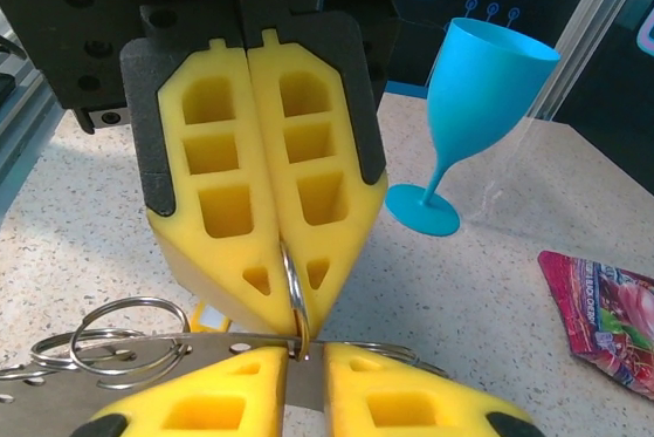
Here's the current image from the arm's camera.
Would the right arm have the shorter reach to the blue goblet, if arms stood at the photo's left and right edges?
yes
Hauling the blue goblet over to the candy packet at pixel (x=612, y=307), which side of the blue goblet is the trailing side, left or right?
left
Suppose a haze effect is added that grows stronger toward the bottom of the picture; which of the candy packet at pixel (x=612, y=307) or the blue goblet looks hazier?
the candy packet
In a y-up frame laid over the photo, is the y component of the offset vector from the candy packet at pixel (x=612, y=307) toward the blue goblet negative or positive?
positive
